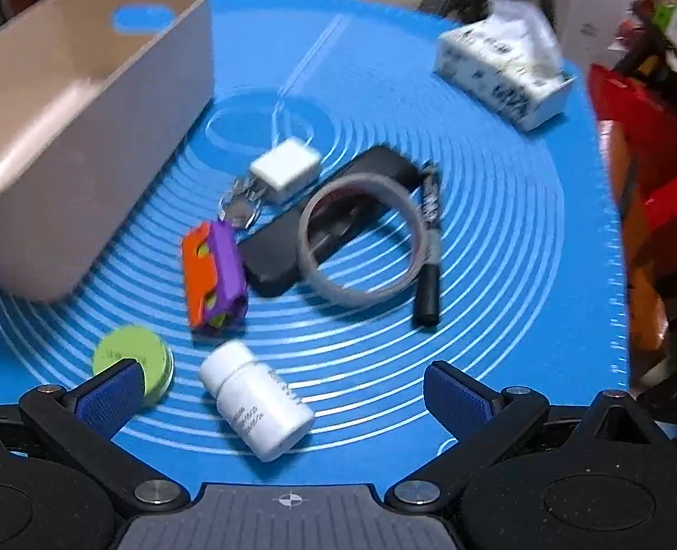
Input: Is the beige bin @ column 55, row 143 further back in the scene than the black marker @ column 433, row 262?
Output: no
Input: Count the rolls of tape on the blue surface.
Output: There is one roll of tape.
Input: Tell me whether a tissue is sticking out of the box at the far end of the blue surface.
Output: Yes, it is.
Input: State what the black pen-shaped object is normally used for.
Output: Writing or marking things.
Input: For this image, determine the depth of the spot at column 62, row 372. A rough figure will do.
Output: 10 in
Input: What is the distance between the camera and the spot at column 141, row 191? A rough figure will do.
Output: 13 in
